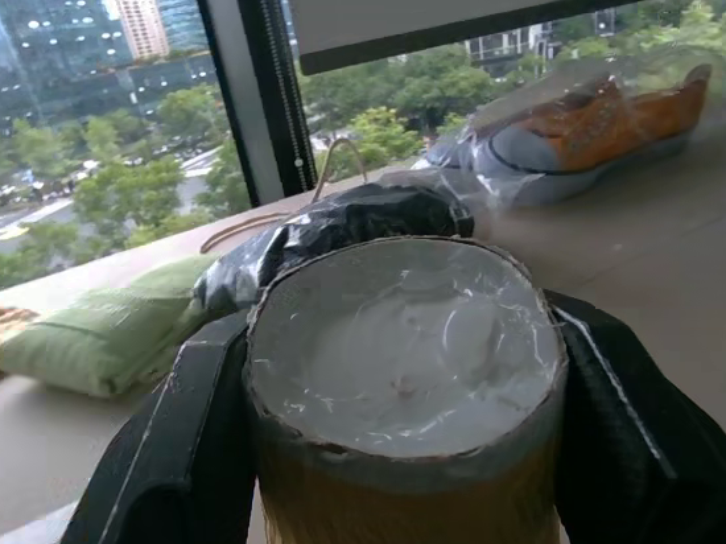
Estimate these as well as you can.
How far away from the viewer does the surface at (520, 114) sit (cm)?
Around 49.4 centimeters.
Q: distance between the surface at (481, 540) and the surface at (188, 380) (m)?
Around 0.045 meters.
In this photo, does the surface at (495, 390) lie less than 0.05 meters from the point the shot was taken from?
No.
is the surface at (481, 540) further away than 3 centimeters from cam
Yes.
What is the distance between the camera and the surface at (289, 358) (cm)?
Around 7.7 centimeters.
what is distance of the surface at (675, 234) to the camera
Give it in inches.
Around 15.0 inches.
